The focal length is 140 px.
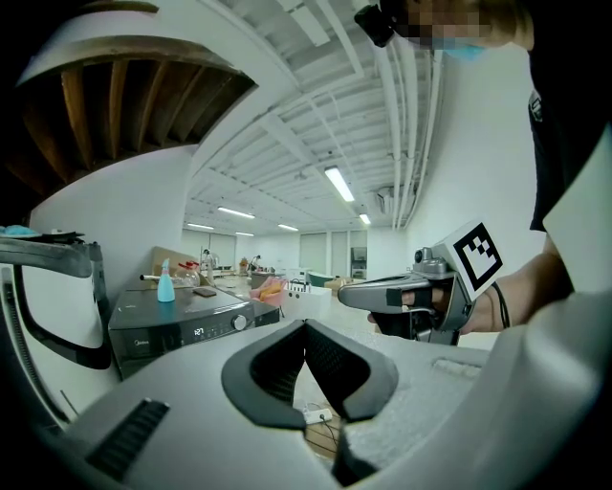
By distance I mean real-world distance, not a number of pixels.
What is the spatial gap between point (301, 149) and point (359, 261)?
4452 mm

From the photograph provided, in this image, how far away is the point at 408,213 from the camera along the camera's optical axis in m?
3.727

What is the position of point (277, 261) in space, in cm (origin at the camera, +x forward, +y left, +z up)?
(621.5, 117.0, -65.6)

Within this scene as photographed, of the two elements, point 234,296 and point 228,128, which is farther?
point 228,128

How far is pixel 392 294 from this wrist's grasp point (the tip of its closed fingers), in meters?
0.079

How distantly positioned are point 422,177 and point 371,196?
5.797 feet

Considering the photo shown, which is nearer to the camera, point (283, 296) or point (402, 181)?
point (402, 181)

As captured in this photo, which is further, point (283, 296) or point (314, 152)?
point (283, 296)

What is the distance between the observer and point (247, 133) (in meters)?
1.580

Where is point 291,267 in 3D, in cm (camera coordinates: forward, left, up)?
(594.8, 55.5, -86.7)

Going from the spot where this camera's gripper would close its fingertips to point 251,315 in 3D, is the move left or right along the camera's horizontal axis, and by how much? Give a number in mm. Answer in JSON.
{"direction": "left", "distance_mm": 275}

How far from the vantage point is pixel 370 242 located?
5.128 meters

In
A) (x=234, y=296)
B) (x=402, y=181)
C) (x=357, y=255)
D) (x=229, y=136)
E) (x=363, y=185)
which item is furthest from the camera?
(x=357, y=255)

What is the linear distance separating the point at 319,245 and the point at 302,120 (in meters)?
4.600

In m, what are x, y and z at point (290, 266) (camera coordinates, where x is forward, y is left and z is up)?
(5.975, 0.598, -0.831)

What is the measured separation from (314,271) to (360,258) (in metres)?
1.845

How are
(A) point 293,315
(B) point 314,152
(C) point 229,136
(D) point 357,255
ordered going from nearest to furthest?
(C) point 229,136
(B) point 314,152
(A) point 293,315
(D) point 357,255

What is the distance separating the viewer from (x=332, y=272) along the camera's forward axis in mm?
5468

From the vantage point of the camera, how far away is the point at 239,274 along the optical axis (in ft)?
21.489

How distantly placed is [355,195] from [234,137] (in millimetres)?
2937

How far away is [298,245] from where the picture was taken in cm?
596.7

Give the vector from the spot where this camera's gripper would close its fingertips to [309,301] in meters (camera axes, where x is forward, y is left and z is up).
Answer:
(3.118, -0.107, -1.237)

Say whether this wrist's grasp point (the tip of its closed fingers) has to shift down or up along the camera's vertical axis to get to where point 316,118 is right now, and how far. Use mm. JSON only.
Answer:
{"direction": "up", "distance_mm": 1588}

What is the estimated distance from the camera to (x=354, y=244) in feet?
17.552

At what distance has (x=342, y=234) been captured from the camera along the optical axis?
5514mm

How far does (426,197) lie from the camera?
2041 mm

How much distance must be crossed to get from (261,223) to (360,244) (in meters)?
4.054
